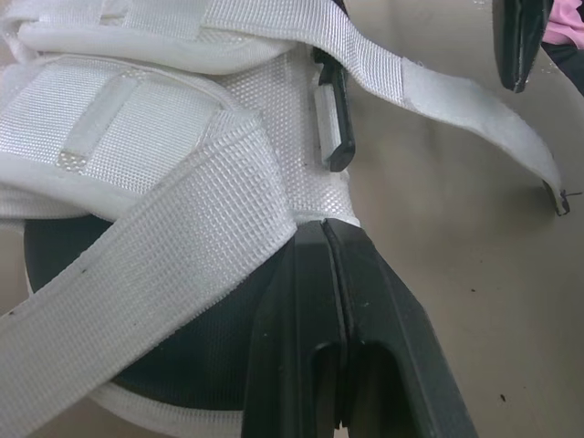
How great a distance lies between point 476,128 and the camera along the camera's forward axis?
13.6cm

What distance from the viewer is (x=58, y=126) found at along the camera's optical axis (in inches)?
3.72

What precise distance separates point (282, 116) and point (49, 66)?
0.07 meters

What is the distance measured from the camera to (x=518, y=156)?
0.14 metres

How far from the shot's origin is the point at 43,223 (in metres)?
0.10

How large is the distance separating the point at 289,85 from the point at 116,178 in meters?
0.06

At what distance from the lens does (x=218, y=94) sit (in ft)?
0.34

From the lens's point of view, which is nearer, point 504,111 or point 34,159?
point 34,159

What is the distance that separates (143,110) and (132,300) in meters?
0.06

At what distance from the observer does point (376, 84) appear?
119 mm

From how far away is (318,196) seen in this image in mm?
105

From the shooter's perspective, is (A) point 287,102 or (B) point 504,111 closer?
(A) point 287,102

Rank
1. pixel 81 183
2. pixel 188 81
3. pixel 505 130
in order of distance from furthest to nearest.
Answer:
pixel 505 130
pixel 188 81
pixel 81 183

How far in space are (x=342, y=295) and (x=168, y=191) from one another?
0.04 meters

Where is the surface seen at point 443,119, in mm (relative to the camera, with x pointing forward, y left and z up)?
(135, -56, 38)

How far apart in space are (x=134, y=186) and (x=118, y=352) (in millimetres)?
38

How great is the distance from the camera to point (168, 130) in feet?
0.32

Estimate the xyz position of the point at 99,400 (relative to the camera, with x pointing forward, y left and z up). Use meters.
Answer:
(0.082, 0.046, -0.042)

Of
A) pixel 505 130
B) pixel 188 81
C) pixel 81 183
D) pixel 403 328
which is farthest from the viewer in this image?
pixel 505 130

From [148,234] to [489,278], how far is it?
0.11m

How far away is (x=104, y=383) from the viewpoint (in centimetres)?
8.0

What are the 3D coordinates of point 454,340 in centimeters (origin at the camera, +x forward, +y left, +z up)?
(11.0, -5.0, -3.8)

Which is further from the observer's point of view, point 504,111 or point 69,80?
point 504,111
